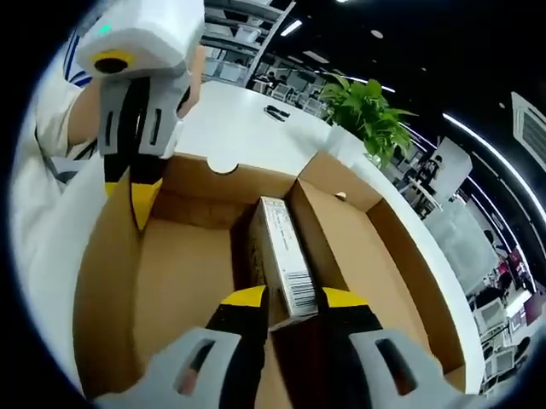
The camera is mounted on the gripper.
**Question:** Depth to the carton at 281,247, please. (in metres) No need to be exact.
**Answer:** 0.14m

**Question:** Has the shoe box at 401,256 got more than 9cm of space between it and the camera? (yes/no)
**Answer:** yes

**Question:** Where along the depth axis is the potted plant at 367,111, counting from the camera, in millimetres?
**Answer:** 467mm

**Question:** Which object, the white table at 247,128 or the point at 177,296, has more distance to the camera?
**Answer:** the white table at 247,128

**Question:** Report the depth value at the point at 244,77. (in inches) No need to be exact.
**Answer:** 68in

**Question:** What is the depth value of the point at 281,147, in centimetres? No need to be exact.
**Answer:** 50cm

